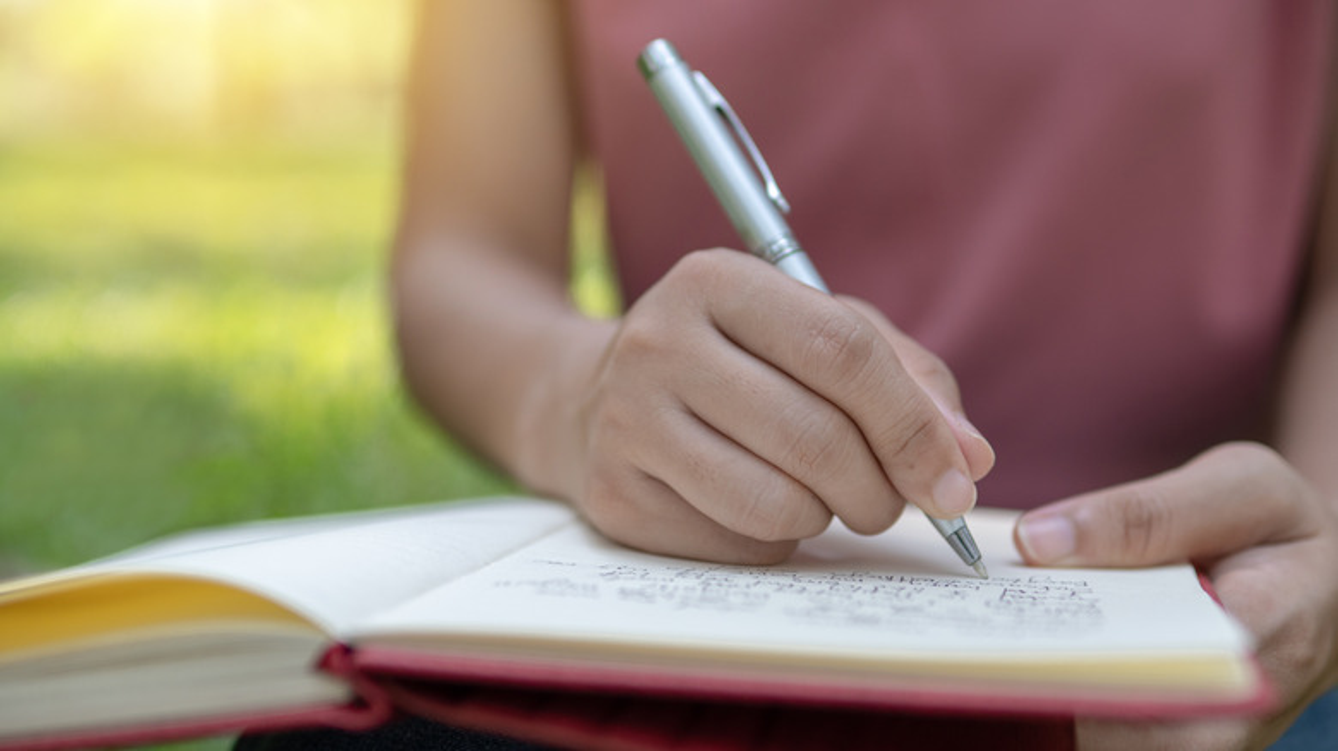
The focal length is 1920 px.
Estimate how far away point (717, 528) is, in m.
0.355
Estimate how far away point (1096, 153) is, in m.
0.454
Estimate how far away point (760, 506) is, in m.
0.343
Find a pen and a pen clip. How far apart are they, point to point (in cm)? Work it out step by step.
Pen: pixel (745, 194), depth: about 38.9 cm
Pen clip: pixel (743, 138), depth: about 39.7 cm
Offset across the image: about 1.3 cm
Depth offset = 39.7 - 38.9 = 0.8 cm
Distance = sqrt(offset across the image^2 + depth offset^2) = sqrt(1.3^2 + 0.8^2) = 1.5 cm
